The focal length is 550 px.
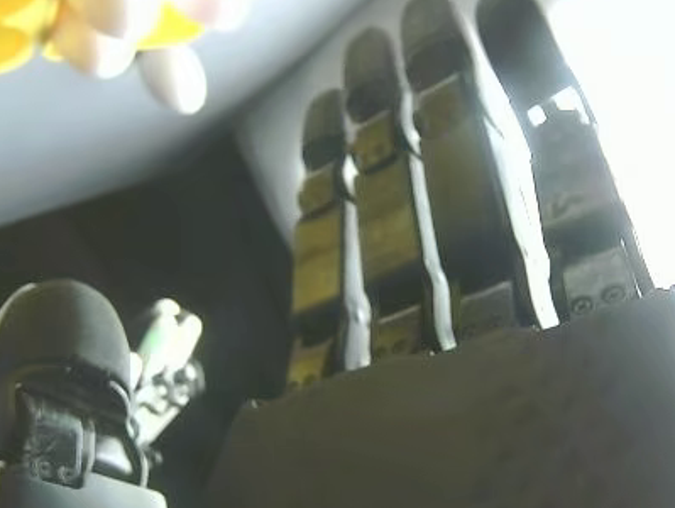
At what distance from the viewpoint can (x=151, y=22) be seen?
25.8 centimetres

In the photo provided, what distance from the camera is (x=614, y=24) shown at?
0.397m

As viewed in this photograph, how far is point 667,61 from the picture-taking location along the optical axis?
0.383 meters

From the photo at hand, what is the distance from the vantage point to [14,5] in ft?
0.774

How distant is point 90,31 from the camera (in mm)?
257

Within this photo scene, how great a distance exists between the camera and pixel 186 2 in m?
0.267

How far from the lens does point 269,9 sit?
43.3cm
